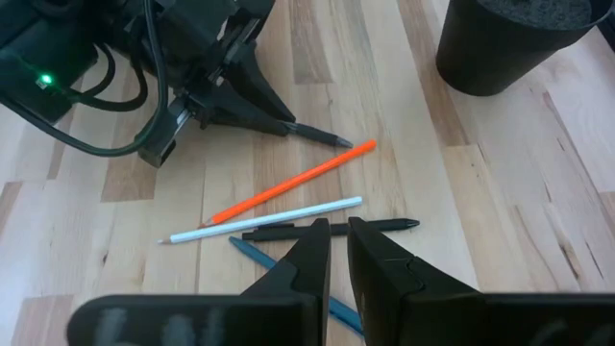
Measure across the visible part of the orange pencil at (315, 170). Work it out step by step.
Real size ≈ 16.9 cm
Endpoints: (206, 224), (375, 142)
Size in pixels = √((375 - 206)² + (224 - 142)²) = 188 px
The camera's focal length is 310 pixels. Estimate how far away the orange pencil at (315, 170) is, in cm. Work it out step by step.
Distance from the camera = focal length × real size / size in pixels = 310 × 16.9 / 188 = 27.9 cm
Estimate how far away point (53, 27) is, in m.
0.20
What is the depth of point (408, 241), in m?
0.26
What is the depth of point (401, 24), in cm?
36.4
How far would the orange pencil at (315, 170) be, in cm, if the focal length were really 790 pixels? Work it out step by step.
Distance from the camera = focal length × real size / size in pixels = 790 × 16.9 / 188 = 71.0 cm
